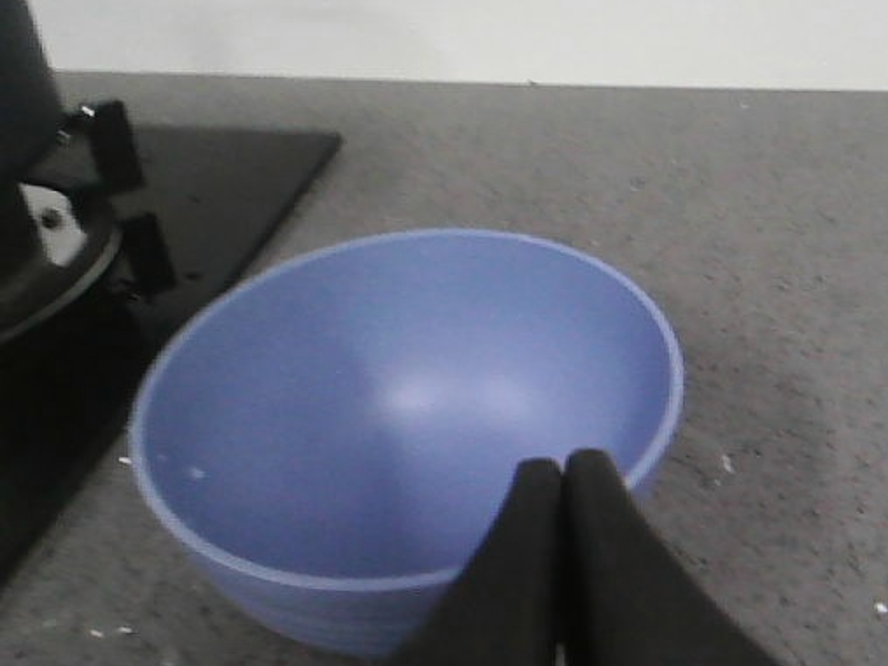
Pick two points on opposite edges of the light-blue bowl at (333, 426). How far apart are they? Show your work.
True span ~ 14.7 cm
Edges: (186, 548), (621, 275)
Span in pixels = sqrt((621 - 186)**2 + (548 - 275)**2) = 514 px
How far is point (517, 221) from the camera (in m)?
0.45
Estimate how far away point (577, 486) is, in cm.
10.2
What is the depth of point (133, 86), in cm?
59.6
